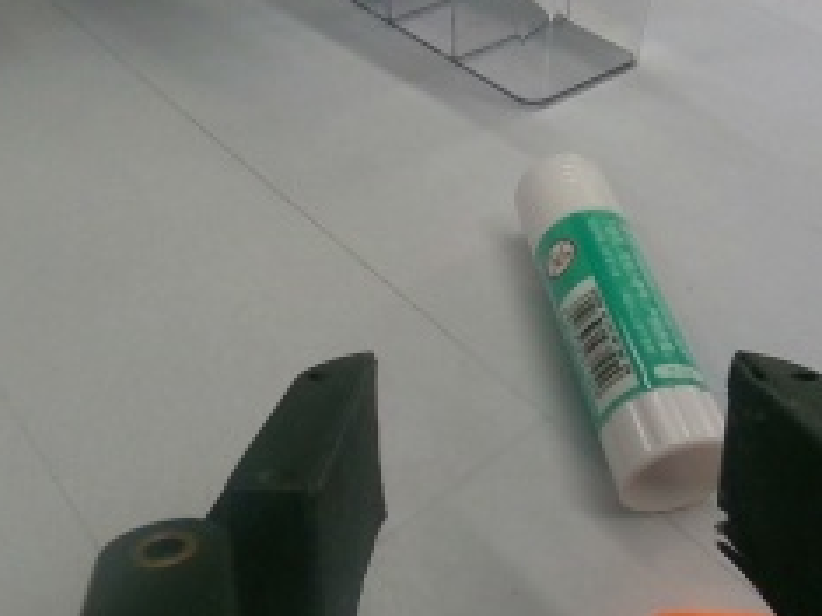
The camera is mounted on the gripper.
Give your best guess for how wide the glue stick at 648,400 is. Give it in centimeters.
2.4 centimeters

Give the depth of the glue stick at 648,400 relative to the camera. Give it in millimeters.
151 millimeters

